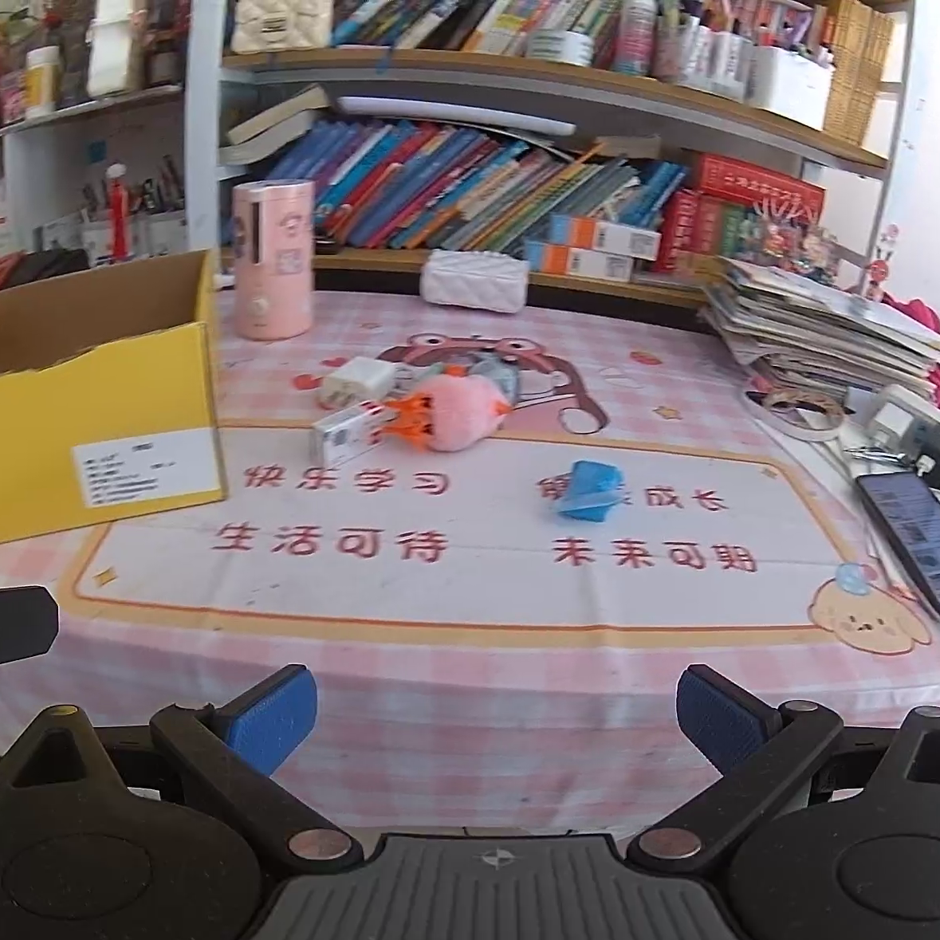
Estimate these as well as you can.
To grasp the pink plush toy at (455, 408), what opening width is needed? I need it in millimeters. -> I'd estimate 77mm.
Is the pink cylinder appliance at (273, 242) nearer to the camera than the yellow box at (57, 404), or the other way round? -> Should be the yellow box.
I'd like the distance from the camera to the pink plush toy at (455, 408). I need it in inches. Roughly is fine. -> The camera is 16in from the pink plush toy at (455, 408).
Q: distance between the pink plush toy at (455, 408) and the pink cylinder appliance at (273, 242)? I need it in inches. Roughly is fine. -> Looks like 11in.
